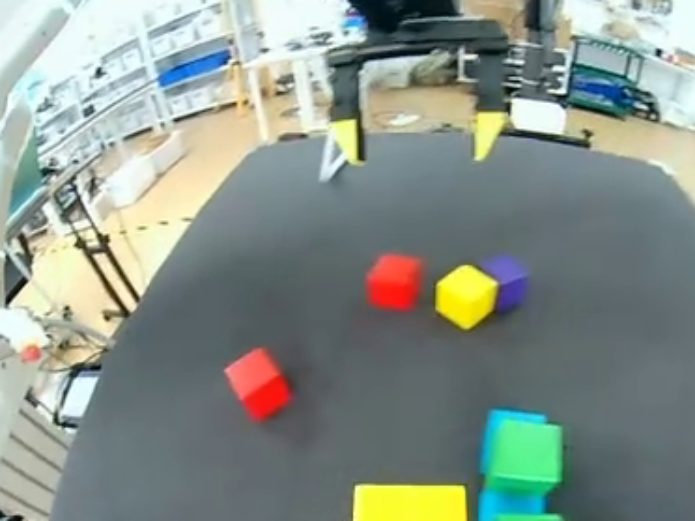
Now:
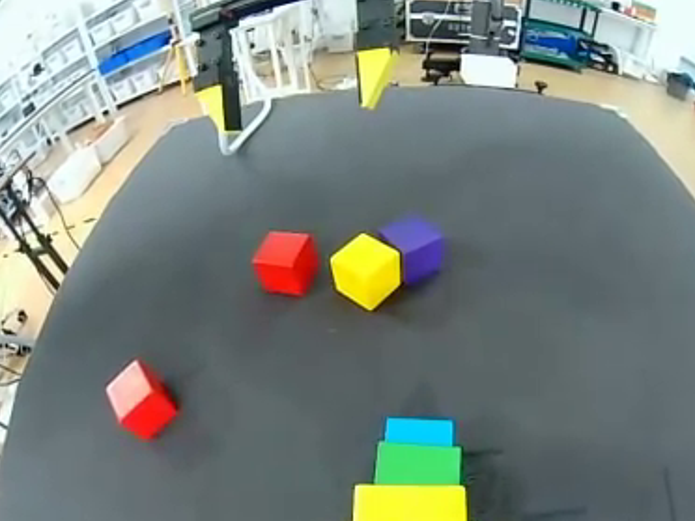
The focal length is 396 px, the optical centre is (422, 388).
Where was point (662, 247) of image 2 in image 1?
out of view
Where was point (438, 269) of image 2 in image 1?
[520, 300]
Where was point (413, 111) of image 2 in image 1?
[498, 159]
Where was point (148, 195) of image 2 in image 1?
[243, 206]
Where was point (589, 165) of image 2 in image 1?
[640, 219]
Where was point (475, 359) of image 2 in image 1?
[553, 375]
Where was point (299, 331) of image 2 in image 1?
[406, 341]
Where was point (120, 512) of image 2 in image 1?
[222, 483]
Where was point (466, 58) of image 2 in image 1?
[516, 102]
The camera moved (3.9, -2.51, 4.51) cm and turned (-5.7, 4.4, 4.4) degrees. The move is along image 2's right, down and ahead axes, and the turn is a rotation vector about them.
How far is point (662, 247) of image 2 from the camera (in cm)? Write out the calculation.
Same point in image 1: out of view, so can't triangulate
Depth: about 28.6 cm
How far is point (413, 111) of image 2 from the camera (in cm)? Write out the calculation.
Same point in image 1: (498, 159)
Lens distortion: too large to triangulate
Depth: about 38.0 cm
